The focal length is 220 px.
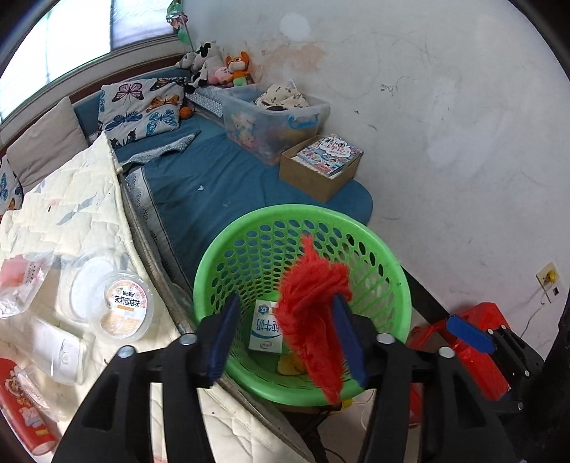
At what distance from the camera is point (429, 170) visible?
605mm

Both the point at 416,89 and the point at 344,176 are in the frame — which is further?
the point at 344,176

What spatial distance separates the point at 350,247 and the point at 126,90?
150.4 centimetres

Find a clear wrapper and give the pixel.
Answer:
[21,281]

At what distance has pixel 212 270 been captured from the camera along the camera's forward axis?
257 mm

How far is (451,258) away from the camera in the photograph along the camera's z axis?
2.212 ft

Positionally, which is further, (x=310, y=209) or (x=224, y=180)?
(x=224, y=180)

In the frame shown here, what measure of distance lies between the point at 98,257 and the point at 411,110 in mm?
862

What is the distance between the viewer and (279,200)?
2.380ft

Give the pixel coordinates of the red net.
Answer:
(314, 313)

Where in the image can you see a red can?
(25, 410)

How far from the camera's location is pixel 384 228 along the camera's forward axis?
883 millimetres

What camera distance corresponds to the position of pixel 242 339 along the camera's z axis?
0.390 meters

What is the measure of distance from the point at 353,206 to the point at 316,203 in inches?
5.72

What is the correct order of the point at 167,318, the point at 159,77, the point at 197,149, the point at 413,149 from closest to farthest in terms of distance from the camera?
the point at 167,318, the point at 413,149, the point at 197,149, the point at 159,77

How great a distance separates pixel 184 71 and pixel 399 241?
168.2cm

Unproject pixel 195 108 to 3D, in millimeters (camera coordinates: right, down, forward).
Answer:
(-585, -881, 1169)

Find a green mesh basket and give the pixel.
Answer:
(303,214)

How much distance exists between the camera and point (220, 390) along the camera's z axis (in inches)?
5.69

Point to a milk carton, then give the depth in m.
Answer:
(265,326), 0.406 m

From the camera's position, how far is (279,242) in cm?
36.4

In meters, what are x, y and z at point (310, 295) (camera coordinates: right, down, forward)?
(0.016, 0.033, 0.132)

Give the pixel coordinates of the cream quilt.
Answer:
[82, 199]
